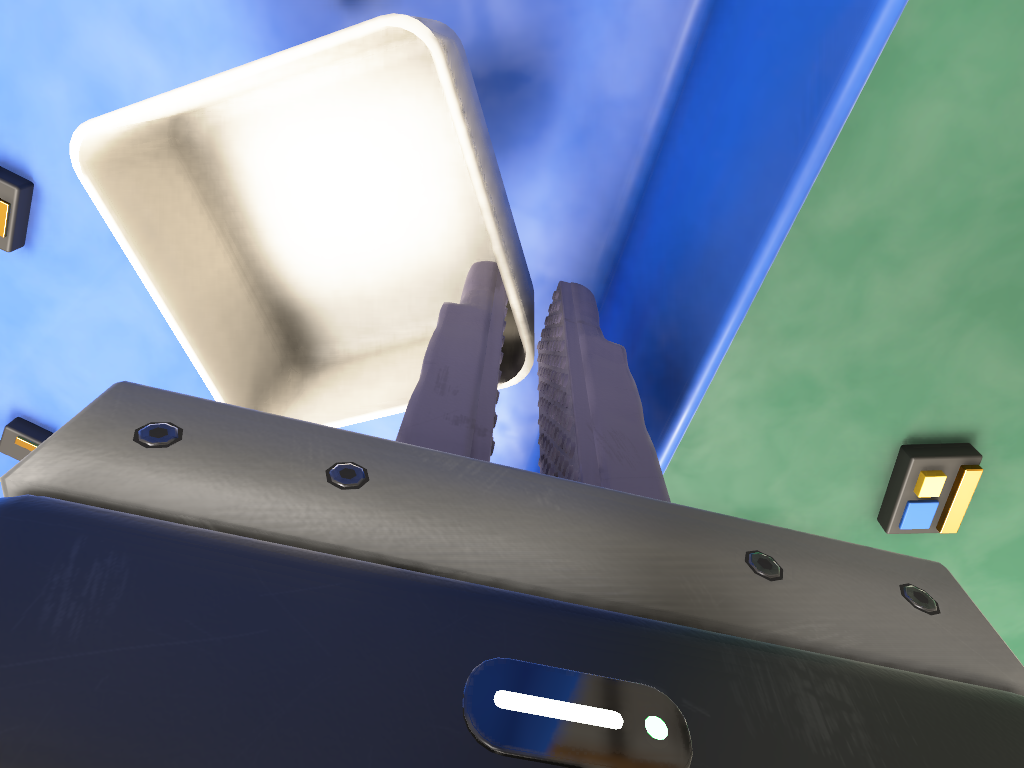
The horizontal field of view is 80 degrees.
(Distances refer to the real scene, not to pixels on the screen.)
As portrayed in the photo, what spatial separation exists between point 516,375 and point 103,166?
112 mm

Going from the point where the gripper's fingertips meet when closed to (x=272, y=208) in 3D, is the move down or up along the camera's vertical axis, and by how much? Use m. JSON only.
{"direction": "up", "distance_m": 0.032}

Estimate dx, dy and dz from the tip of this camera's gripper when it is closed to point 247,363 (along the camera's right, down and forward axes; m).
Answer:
(-0.084, 0.016, 0.001)

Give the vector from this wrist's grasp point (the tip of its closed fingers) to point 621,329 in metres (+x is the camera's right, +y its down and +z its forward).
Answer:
(0.036, 0.003, 0.037)

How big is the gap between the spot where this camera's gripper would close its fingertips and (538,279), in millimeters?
85

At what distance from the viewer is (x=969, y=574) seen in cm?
35.5

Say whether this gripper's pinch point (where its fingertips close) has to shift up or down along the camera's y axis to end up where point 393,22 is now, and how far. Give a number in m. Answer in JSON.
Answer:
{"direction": "up", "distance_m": 0.051}

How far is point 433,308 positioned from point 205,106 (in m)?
0.086

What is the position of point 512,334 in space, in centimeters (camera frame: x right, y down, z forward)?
(0.0, -1.5, 18.8)

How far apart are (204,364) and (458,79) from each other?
3.92 inches

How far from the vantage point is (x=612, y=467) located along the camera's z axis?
101 mm

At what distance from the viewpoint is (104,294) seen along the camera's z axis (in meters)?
0.277

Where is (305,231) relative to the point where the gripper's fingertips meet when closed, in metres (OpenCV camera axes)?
(-0.069, -0.026, 0.009)

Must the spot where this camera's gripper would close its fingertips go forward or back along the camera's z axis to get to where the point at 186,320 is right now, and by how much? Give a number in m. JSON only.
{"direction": "back", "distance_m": 0.022}

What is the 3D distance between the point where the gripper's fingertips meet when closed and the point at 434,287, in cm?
3.5

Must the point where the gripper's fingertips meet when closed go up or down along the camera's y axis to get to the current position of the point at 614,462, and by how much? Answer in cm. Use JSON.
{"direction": "down", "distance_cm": 3.6}

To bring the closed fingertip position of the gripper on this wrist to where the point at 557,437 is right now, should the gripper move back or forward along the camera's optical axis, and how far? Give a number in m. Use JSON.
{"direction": "back", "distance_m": 0.062}

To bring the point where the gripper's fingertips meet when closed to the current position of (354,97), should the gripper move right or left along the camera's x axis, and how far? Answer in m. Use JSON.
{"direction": "left", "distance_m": 0.049}

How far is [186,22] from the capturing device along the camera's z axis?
0.220m

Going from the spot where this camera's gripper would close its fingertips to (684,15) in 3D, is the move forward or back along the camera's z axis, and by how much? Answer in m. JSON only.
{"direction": "forward", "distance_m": 0.029}
